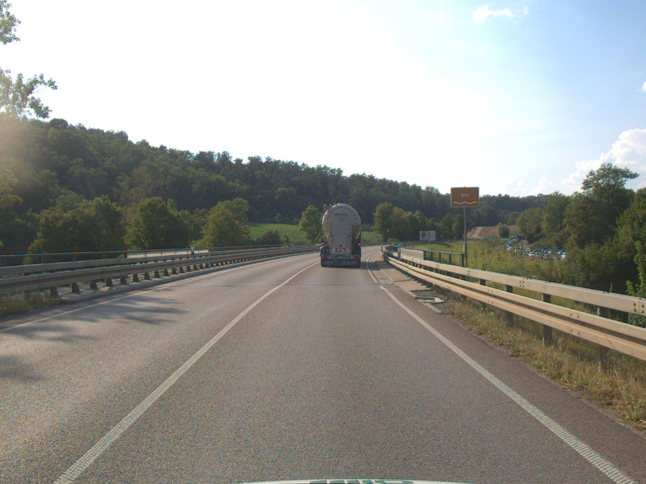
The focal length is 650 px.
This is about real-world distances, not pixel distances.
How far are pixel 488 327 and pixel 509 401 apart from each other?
5.15m

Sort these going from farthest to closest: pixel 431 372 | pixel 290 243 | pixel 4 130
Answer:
pixel 290 243, pixel 4 130, pixel 431 372

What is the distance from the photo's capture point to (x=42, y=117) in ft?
114

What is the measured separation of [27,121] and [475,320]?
31.3 meters

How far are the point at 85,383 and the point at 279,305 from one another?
8.53m

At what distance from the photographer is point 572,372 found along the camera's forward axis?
7544 mm

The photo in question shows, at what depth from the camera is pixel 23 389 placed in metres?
6.55

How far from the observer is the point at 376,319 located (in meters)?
12.7

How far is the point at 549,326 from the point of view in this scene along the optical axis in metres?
9.99

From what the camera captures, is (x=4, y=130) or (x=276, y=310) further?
(x=4, y=130)

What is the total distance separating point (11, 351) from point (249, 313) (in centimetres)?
551

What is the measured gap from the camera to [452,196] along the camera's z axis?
68.4 ft

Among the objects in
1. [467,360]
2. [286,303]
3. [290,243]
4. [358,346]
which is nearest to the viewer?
[467,360]

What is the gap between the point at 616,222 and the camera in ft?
168

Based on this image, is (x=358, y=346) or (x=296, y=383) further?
(x=358, y=346)

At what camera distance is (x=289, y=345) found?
377 inches

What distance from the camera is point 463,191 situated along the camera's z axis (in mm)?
20820

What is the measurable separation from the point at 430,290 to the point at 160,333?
36.3ft

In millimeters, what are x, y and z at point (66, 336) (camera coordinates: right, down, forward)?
(-4052, 1416, 10310)

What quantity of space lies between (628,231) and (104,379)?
47.4 meters

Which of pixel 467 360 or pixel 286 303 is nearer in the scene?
pixel 467 360

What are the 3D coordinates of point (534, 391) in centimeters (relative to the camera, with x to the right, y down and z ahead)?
(217, 146, 670)

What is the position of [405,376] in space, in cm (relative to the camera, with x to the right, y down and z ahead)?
(94, 145, 741)
